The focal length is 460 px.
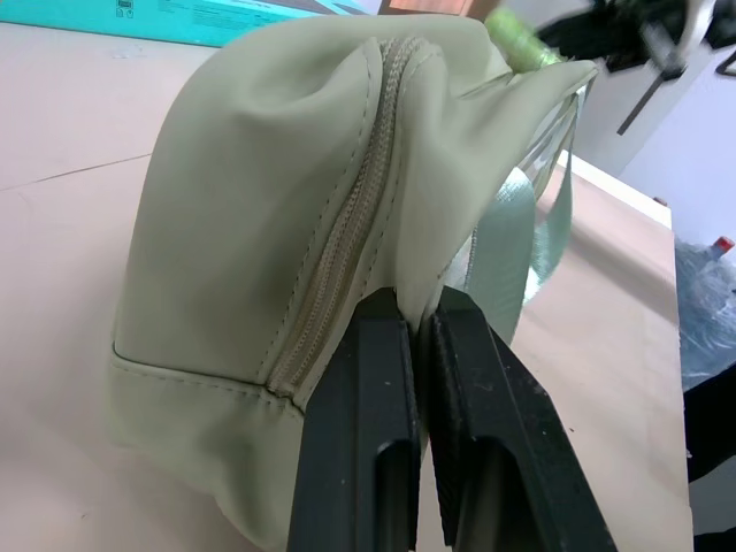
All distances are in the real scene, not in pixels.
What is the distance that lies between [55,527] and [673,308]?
19.15 inches

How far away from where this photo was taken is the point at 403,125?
9.4 centimetres

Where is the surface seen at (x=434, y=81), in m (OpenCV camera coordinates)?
(0.013, -0.041, 0.094)

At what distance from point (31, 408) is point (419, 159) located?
162mm

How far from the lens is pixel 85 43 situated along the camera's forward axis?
39.4 cm

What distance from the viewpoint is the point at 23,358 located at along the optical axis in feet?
0.56

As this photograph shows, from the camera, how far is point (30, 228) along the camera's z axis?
217 mm

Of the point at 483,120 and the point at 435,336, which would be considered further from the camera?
the point at 483,120

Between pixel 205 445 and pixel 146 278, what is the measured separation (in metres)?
0.04

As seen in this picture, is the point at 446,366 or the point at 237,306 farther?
the point at 237,306

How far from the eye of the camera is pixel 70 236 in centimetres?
22.3

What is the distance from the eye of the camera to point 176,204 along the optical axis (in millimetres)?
98

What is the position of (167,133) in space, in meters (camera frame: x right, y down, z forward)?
(-0.045, -0.031, 0.099)

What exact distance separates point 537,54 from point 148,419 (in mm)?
300

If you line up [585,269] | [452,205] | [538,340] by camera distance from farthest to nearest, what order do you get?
[585,269] > [538,340] > [452,205]

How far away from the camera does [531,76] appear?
0.11m

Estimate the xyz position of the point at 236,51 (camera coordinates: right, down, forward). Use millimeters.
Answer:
(-30, -50, 100)

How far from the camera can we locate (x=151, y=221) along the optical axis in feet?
0.33

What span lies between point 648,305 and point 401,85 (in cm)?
41.1

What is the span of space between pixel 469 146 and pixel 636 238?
0.54 metres

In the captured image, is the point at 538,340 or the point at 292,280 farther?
the point at 538,340

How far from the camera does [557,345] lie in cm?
31.1

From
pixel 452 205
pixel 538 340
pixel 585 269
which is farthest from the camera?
pixel 585 269
